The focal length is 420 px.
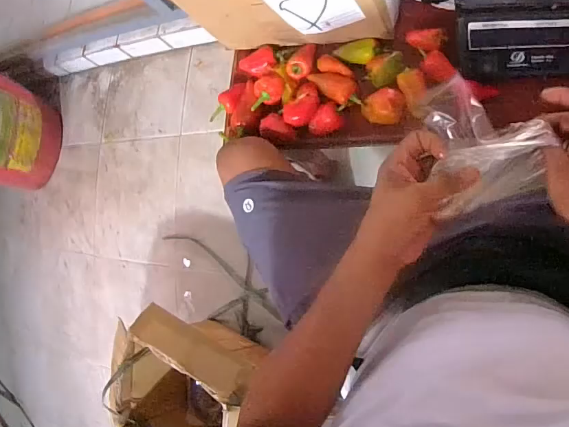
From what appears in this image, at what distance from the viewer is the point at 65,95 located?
173.3 cm

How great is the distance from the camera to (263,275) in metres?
0.587

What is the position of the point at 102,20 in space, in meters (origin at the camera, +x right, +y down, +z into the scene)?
(-0.723, -0.640, 1.356)

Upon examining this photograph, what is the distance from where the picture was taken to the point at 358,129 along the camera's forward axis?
615 millimetres

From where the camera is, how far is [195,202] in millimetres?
1309

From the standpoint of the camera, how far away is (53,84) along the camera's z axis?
6.013 ft

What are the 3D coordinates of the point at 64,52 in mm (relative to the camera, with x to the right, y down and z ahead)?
(-1006, -602, 1579)

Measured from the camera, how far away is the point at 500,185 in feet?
1.254

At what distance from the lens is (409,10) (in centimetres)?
61.3

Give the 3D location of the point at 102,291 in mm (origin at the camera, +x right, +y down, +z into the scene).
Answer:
(-696, 313, 1477)

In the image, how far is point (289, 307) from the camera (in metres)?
0.555

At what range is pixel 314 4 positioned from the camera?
51.9 centimetres
